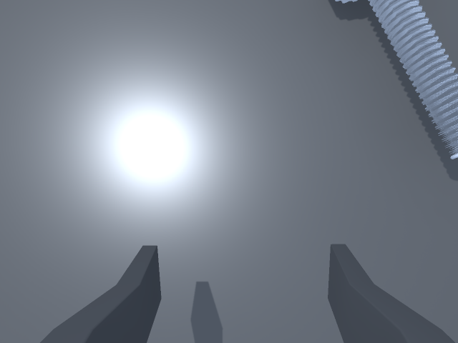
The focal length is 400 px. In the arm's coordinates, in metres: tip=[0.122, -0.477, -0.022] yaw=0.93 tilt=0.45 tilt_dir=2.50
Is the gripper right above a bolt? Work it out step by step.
Bolt: at (422, 61)
Going straight down, the gripper lands at: (243, 265)
Error right in the image ≈ 0.086 m
Error up in the image ≈ 0.094 m
Image right, in the arm's axes = (cos(yaw), sin(yaw)) = (cos(0.93), sin(0.93)) = (0.598, 0.802)
Image up, in the arm's axes = (-sin(yaw), cos(yaw)) = (-0.802, 0.598)
Move = error right · image right + error up · image up = 0.086 · (0.598, 0.802) + 0.094 · (-0.802, 0.598) = (-0.024, 0.125) m
Target = tip + move = (0.122, -0.477) + (-0.024, 0.125) = (0.098, -0.352) m
Distance to move = √((-0.024)² + 0.125²) = 0.127 m
Lined up (within 0.02 m)? 0.127 ≥ 0.02, so no
